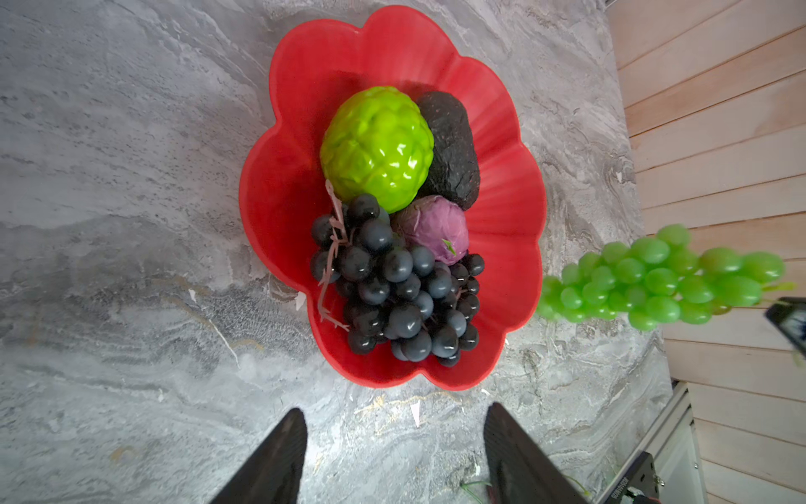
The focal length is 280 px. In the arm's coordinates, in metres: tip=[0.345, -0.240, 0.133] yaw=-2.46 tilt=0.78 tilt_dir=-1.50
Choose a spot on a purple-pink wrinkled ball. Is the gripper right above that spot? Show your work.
Purple-pink wrinkled ball: pixel (429, 223)
Going straight down, the gripper lands at: (305, 362)
Gap right in the image ≈ 0.066 m
Gap up in the image ≈ 0.088 m
Image right, in the arm's axes = (cos(yaw), sin(yaw)) = (cos(-2.46), sin(-2.46)) = (-0.777, -0.630)
Image up, in the arm's axes = (-sin(yaw), cos(yaw)) = (0.630, -0.777)
Move = gap right × image right + gap up × image up = 0.066 × (-0.777, -0.630) + 0.088 × (0.630, -0.777) = (0.004, -0.110) m
Target = tip + move = (0.345, -0.240) + (0.004, -0.110) = (0.349, -0.350) m
Distance to move = √(0.004² + (-0.110)²) = 0.110 m
Lined up (within 0.02 m)? 0.110 ≥ 0.02, so no
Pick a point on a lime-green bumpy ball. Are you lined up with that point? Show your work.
Lime-green bumpy ball: pixel (376, 153)
Going straight down, the gripper lands at: (305, 362)
Gap right in the image ≈ 0.016 m
Gap up in the image ≈ 0.115 m
Image right, in the arm's axes = (cos(yaw), sin(yaw)) = (cos(-2.46), sin(-2.46)) = (-0.777, -0.630)
Image up, in the arm's axes = (-sin(yaw), cos(yaw)) = (0.630, -0.777)
Move = gap right × image right + gap up × image up = 0.016 × (-0.777, -0.630) + 0.115 × (0.630, -0.777) = (0.060, -0.099) m
Target = tip + move = (0.345, -0.240) + (0.060, -0.099) = (0.405, -0.339) m
Distance to move = √(0.060² + (-0.099)²) = 0.116 m
Lined up (within 0.02 m)? 0.116 ≥ 0.02, so no
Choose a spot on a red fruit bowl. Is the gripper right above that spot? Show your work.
Red fruit bowl: pixel (331, 60)
Going straight down, the gripper lands at: (305, 362)
Gap right in the image ≈ -0.003 m
Gap up in the image ≈ 0.180 m
Image right, in the arm's axes = (cos(yaw), sin(yaw)) = (cos(-2.46), sin(-2.46)) = (-0.777, -0.630)
Image up, in the arm's axes = (-sin(yaw), cos(yaw)) = (0.630, -0.777)
Move = gap right × image right + gap up × image up = -0.003 × (-0.777, -0.630) + 0.180 × (0.630, -0.777) = (0.116, -0.138) m
Target = tip + move = (0.345, -0.240) + (0.116, -0.138) = (0.461, -0.378) m
Distance to move = √(0.116² + (-0.138)²) = 0.180 m
Lined up (within 0.02 m)? 0.180 ≥ 0.02, so no
